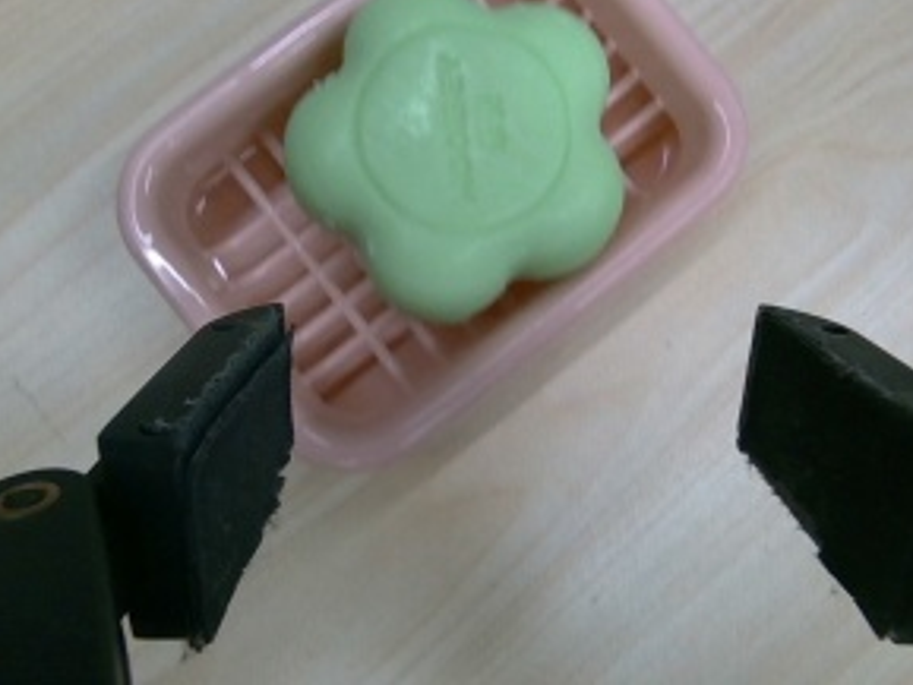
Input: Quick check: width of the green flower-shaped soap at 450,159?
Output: Somewhere near 0.060 m.
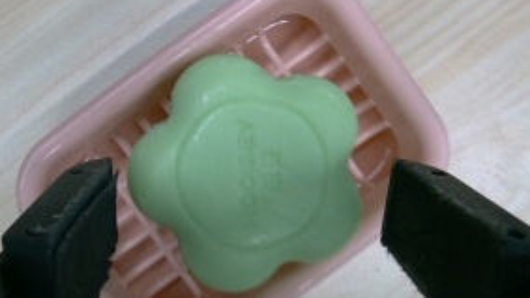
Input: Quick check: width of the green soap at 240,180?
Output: Somewhere near 0.062 m.
